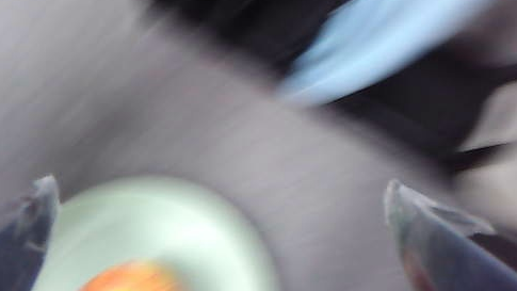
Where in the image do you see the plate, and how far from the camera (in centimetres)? x=196, y=243, 35 cm
